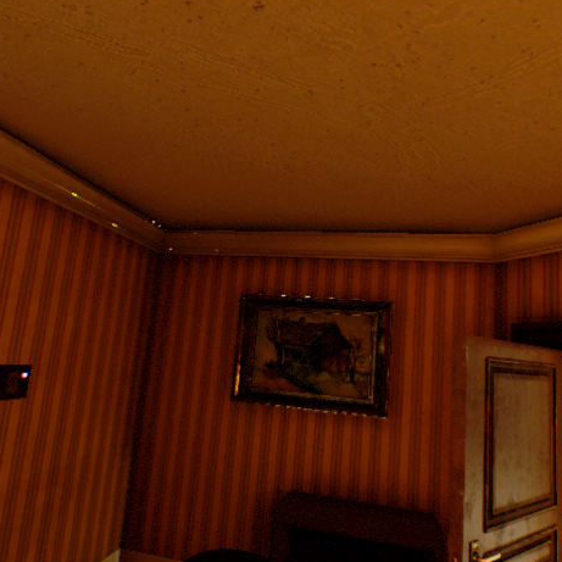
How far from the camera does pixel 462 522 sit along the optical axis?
1897 millimetres

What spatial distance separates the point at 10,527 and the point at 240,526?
1718 mm

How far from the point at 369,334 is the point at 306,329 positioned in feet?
1.87

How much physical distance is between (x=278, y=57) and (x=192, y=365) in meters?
2.90

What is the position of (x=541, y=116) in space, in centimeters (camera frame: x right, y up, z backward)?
(116, 73, -171)

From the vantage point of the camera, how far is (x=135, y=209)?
3499mm

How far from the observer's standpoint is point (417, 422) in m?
3.17

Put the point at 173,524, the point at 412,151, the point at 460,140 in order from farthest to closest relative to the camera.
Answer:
the point at 173,524
the point at 412,151
the point at 460,140

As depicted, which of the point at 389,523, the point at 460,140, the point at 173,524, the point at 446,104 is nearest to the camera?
the point at 446,104

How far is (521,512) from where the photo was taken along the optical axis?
2208 mm

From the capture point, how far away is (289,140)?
214cm

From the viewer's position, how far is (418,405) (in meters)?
3.19

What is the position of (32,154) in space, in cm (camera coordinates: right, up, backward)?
(-152, 77, -251)

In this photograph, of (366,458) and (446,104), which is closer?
(446,104)

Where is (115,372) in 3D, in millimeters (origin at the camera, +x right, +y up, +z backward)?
(-1450, -815, -3469)

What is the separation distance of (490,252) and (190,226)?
273cm

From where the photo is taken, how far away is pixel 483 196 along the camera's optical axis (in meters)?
2.56

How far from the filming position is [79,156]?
8.50 feet

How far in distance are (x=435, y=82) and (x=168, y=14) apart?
3.39 feet

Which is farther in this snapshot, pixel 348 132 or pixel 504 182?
pixel 504 182

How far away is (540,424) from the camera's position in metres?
2.41

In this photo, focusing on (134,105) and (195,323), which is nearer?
(134,105)

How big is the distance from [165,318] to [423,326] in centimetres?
247
